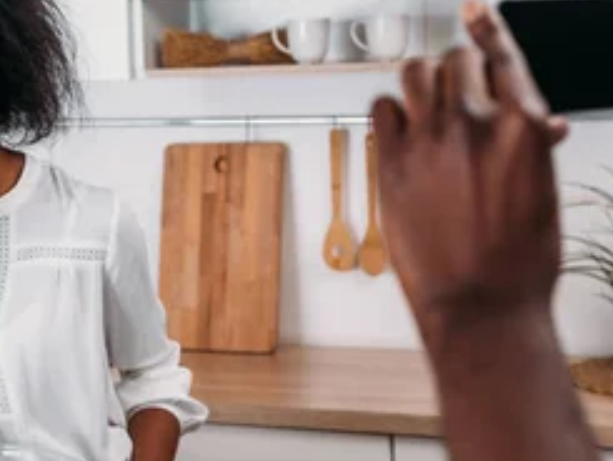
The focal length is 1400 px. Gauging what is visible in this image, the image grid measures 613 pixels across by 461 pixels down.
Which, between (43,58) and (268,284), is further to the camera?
(268,284)

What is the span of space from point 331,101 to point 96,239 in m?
1.30

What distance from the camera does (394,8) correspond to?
3.04 metres

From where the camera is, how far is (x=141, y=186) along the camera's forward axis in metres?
3.31

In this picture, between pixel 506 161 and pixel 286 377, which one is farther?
pixel 286 377

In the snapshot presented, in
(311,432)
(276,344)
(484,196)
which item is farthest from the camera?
(276,344)

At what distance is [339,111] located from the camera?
10.5 ft

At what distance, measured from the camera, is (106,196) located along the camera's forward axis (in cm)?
203

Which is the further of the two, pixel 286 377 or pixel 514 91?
pixel 286 377

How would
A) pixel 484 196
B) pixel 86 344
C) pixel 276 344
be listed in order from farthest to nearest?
pixel 276 344 > pixel 86 344 > pixel 484 196

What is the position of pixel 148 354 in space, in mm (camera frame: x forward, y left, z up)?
(2045, 231, -182)

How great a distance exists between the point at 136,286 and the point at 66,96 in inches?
15.1

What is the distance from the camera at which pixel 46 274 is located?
6.38 feet

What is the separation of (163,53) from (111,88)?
32 centimetres

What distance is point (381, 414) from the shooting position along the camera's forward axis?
264 centimetres

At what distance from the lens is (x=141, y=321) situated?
2018 mm

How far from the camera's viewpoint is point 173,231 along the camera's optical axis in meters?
3.20

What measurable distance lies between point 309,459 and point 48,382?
0.90 meters

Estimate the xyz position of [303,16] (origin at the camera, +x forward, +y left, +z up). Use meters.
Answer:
(3.18, 0.01, 0.48)

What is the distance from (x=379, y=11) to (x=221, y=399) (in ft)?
2.97

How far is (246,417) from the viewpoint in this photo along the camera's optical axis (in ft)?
8.92

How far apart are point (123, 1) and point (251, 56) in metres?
0.30

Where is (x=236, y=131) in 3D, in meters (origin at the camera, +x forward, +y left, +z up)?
(3.25, 0.16, 0.23)
